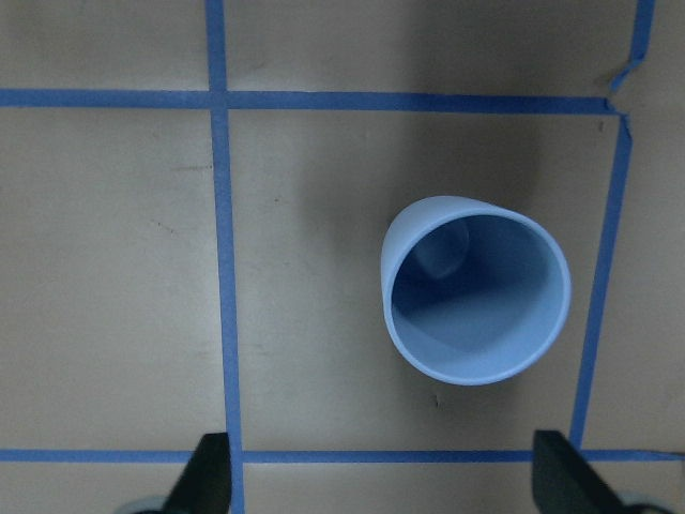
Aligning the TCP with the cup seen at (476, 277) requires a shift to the right.
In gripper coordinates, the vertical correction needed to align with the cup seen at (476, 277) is 0.032 m up.
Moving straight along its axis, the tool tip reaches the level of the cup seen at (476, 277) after 0.138 m.
